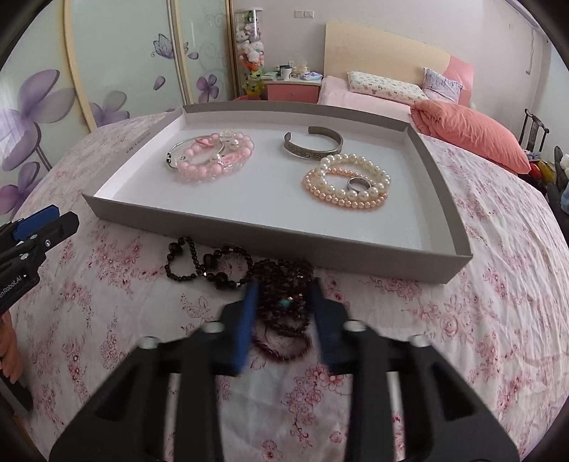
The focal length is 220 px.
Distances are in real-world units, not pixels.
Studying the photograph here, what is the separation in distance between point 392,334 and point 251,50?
2126 mm

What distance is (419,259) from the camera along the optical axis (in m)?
0.105

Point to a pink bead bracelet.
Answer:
(213,160)

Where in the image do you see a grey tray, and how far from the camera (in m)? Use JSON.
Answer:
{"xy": [285, 245], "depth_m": 0.122}

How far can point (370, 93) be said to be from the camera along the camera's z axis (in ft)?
4.218

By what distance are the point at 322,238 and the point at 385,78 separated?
6.574 feet

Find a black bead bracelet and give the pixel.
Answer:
(185, 259)

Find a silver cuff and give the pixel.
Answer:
[313, 144]

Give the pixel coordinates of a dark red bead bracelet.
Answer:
(285, 284)

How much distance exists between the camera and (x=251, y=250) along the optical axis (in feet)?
0.444

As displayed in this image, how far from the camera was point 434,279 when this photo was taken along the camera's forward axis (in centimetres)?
11.9

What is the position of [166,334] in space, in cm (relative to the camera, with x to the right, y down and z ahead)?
(-7.0, 6.3, 10.7)

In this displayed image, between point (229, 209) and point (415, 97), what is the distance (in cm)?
175.3

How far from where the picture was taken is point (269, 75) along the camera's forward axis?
1.526 metres

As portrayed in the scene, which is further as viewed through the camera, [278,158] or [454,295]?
[278,158]

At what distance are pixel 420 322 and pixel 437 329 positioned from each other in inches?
0.59

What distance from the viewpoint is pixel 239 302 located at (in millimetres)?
95

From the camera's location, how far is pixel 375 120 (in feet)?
0.768

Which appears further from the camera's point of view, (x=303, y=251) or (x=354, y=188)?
(x=354, y=188)

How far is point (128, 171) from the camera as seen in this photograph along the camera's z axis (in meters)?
0.203

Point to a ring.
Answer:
(357, 184)

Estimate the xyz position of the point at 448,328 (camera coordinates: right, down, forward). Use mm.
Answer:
(108, 65, 103)
